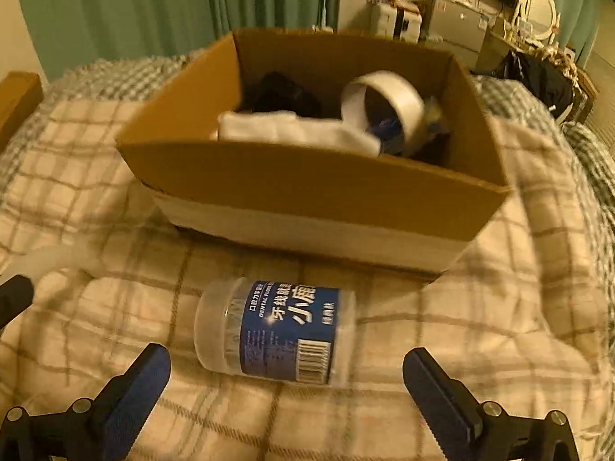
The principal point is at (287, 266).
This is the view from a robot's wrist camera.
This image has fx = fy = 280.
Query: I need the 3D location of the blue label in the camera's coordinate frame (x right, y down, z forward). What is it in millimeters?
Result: 1, 28, 140
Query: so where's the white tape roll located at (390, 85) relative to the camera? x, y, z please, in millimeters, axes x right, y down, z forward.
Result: 78, -137, 170
